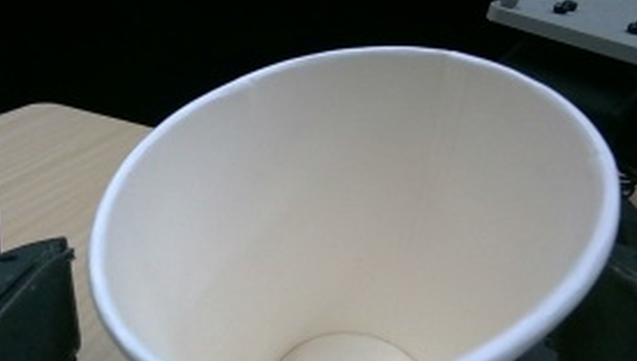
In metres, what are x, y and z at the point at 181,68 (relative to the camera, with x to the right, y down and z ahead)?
(-0.261, -0.213, 0.954)

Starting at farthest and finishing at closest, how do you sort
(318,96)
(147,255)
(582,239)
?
(318,96) > (147,255) > (582,239)

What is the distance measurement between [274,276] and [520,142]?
6.8 centimetres

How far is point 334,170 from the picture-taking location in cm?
12.6

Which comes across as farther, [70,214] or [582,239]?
[70,214]

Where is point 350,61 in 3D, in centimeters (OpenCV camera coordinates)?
(0.7, -2.7, 11.7)

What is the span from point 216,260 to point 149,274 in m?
0.023

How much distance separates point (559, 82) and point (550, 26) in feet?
0.059

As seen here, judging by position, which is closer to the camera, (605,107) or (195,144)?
(195,144)

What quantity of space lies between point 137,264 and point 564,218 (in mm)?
76

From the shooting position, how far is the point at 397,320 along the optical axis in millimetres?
142

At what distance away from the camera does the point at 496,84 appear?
0.106 metres

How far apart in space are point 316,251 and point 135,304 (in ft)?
0.197

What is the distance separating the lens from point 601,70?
155 millimetres

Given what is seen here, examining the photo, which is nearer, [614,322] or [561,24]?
[614,322]

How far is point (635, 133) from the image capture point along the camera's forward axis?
0.157 metres

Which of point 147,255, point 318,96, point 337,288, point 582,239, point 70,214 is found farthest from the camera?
point 70,214

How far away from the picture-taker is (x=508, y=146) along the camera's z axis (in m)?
0.105

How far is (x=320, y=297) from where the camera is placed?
0.469 ft

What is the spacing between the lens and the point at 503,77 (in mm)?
104

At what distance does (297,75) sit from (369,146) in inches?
0.96

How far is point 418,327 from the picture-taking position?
0.451 ft

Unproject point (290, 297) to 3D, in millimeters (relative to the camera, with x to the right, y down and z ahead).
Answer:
(-8, 33, 139)
